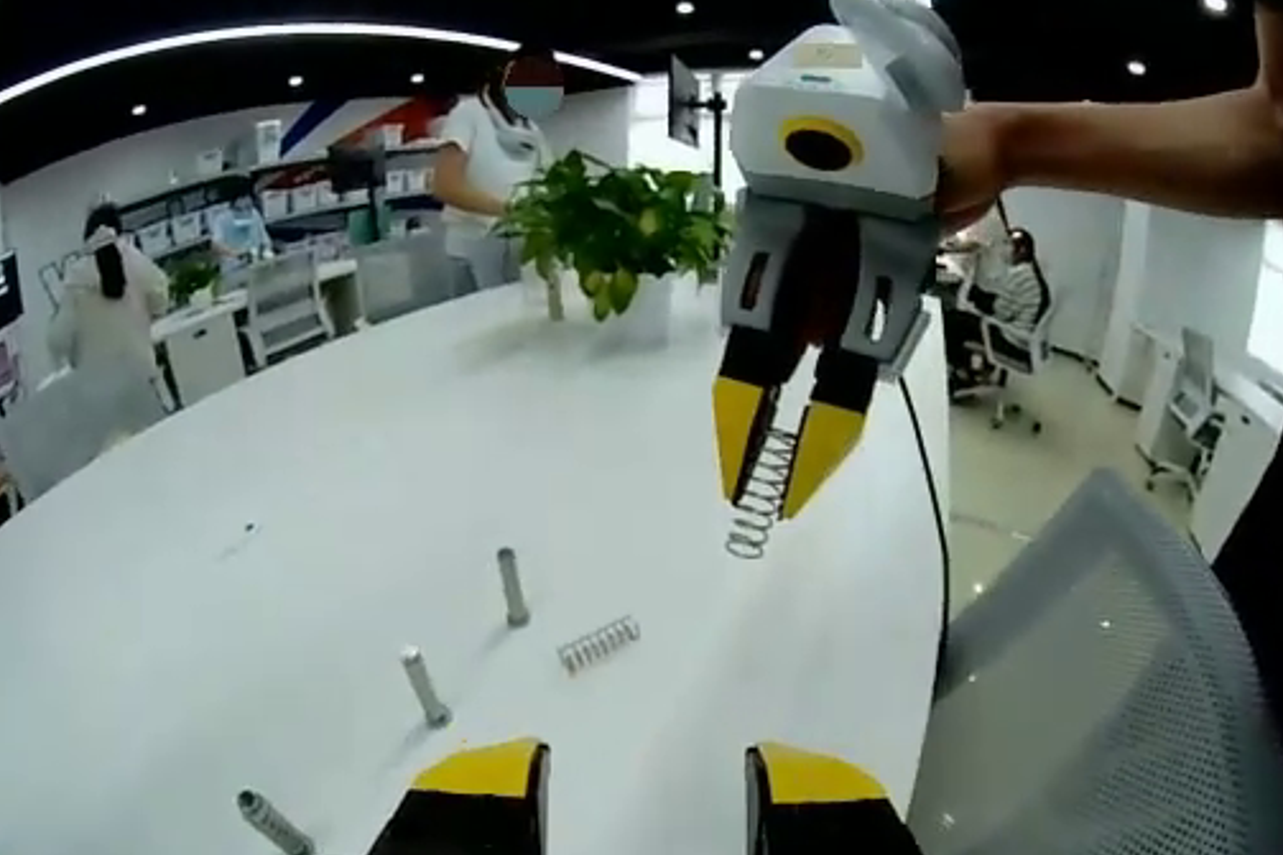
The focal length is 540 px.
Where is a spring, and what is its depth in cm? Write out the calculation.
Position in the image: (623, 631)
Edges: (561, 663), (639, 625)
Size in the image = sqrt((639 - 561)^2 + (663 - 625)^2) = 87 px
True size: about 5.6 cm
Distance from the camera = focal length * true size / size in the image = 540 * 5.6 / 87 = 34.8 cm
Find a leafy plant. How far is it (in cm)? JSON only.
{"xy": [610, 223], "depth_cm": 71.9}
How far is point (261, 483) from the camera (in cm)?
49.5
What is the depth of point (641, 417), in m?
0.628
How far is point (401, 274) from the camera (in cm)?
279.3
